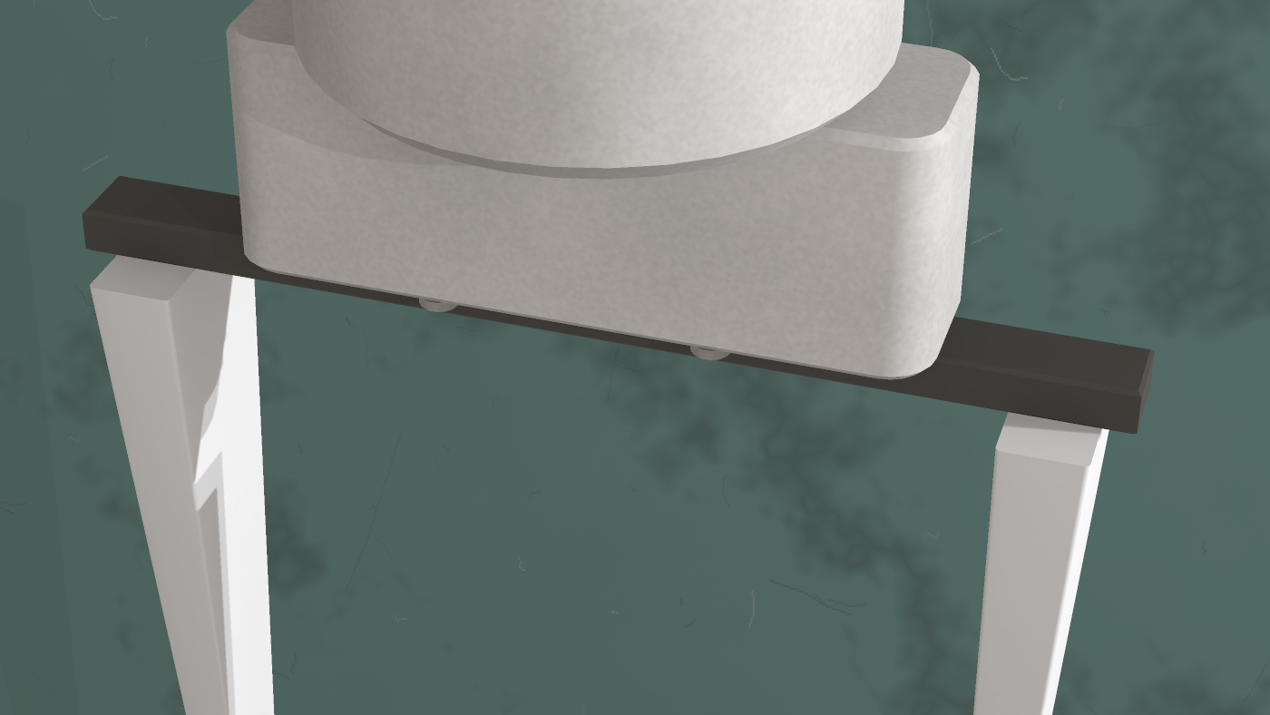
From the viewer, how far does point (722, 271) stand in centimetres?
31.2

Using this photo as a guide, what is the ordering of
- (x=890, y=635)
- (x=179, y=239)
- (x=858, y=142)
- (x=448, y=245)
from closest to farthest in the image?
(x=858, y=142) → (x=448, y=245) → (x=179, y=239) → (x=890, y=635)

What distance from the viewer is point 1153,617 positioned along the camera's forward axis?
2.535ft

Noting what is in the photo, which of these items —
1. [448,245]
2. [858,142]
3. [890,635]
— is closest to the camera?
[858,142]

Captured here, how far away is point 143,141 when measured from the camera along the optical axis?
32.44 inches

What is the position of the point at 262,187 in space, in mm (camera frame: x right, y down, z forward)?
(-44, -20, 325)

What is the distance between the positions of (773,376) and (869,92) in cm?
48.8

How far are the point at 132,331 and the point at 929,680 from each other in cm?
48.7

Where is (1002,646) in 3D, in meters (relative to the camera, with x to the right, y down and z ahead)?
(0.044, 0.035, 0.330)

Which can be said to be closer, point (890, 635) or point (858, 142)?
point (858, 142)

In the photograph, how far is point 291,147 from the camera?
32.1 cm

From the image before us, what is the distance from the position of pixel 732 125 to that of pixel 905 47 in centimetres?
3.8

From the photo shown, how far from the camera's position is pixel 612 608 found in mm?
820

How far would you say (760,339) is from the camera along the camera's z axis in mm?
315

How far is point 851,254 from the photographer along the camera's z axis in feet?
1.001

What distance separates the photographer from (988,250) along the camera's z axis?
758mm

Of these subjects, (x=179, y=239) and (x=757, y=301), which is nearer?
(x=757, y=301)

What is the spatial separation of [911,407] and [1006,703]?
1.456 ft

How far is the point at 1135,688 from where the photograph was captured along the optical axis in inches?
30.70

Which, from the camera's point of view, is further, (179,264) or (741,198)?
(179,264)

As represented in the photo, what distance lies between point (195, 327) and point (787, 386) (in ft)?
1.473

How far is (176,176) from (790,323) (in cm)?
53.7

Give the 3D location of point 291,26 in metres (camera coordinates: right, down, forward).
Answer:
(-0.040, -0.038, 0.319)
